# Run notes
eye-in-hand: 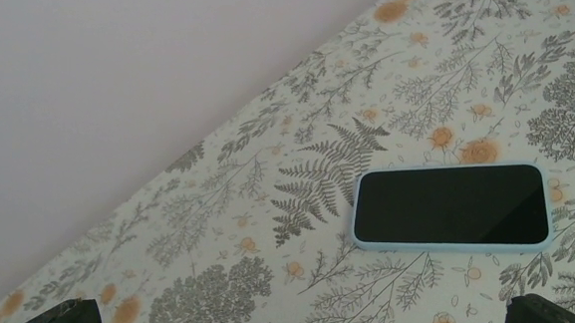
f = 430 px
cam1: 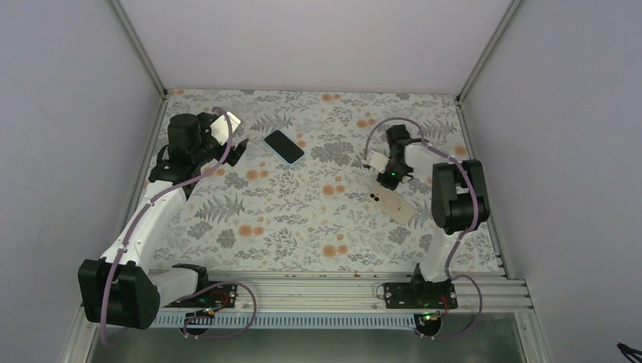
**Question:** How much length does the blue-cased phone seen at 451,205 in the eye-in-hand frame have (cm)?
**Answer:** 15.0 centimeters

